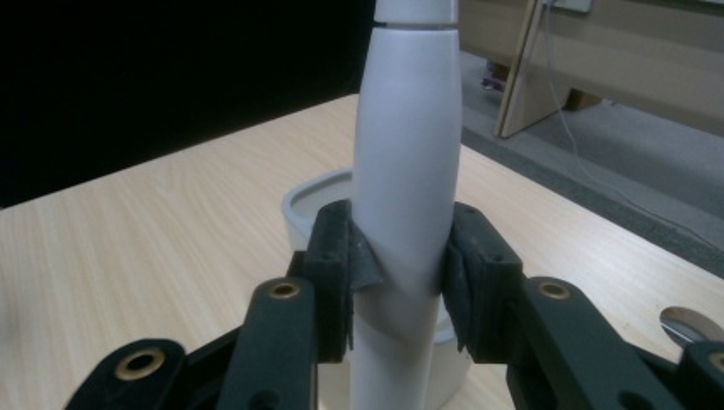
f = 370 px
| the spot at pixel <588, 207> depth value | 1310 mm |
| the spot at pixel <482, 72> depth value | 2205 mm |
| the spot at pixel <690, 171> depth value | 1477 mm |
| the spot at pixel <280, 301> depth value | 67 mm |
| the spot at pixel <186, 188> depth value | 449 mm |
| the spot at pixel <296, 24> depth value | 1017 mm |
